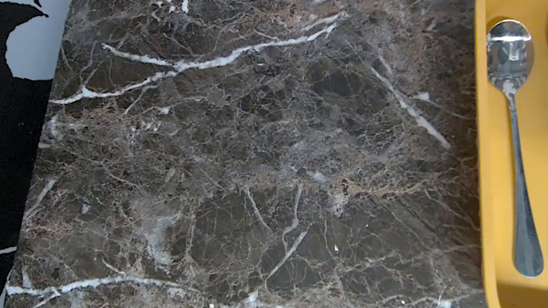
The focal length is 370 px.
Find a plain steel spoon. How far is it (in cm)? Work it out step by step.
Pixel: (510, 47)
Opposite edges: (508, 19), (520, 273)
Size in pixels = √((520 − 508)² + (273 − 19)²) = 254 px
Real size ≈ 16.1 cm
Depth = focal length × real size ÷ size in pixels = 370 × 16.1 ÷ 254 = 23.5 cm
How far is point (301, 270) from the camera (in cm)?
27.7
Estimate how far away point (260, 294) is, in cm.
27.9
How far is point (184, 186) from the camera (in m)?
0.31
